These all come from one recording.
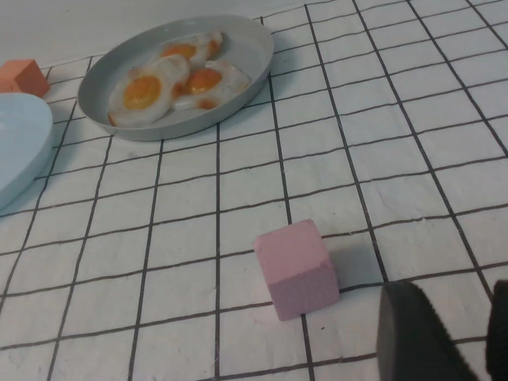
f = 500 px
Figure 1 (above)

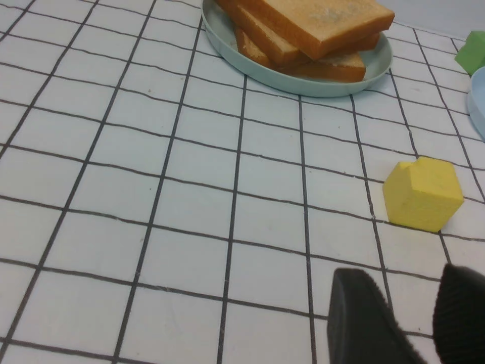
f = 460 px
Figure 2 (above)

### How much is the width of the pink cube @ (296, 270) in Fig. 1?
35 millimeters or so.

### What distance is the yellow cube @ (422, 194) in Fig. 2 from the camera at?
I'd say 288 millimeters.

